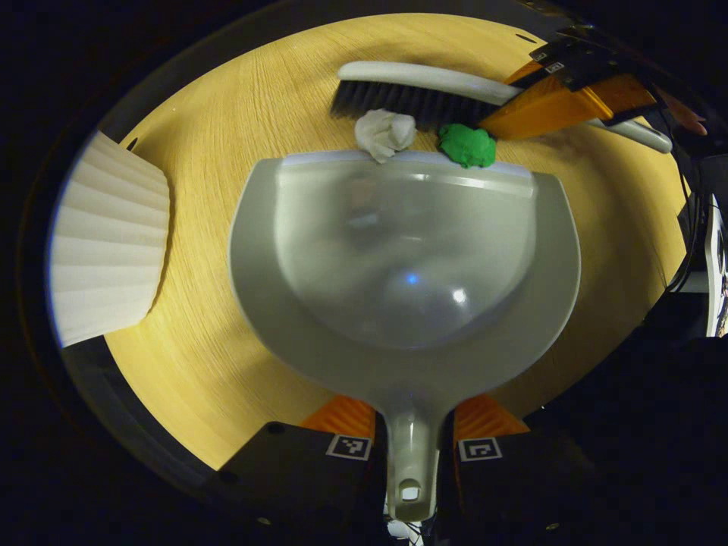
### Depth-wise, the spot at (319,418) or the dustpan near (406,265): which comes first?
the spot at (319,418)

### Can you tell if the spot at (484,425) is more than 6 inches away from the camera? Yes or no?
no

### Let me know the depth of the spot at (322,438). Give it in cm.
6.5 centimeters

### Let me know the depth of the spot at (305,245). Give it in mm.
201 millimeters

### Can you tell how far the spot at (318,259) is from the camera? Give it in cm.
20.0 centimeters

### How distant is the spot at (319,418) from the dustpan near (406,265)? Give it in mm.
150 millimeters

